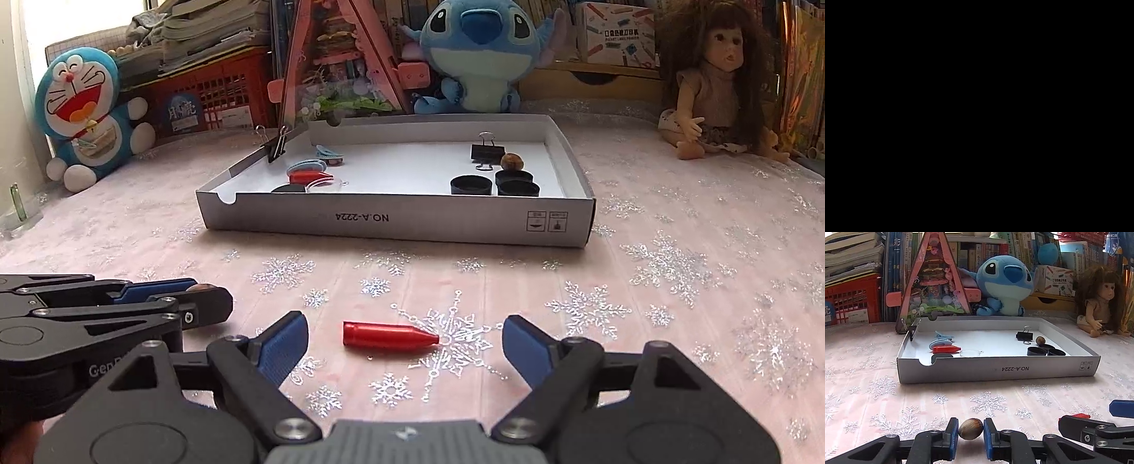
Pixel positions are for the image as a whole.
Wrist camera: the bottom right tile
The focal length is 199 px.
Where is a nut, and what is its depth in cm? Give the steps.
Position in the image: (970, 432)
Edge pixels: (970, 418), (970, 440)
Size in pixels = 440 - 418 = 22 px
True size ≈ 1.8 cm
Distance from the camera = focal length · true size / size in pixels = 199 · 1.8 / 22 = 16.3 cm
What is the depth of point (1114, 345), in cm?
43.3
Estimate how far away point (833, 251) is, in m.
0.345
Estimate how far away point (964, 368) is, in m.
0.238
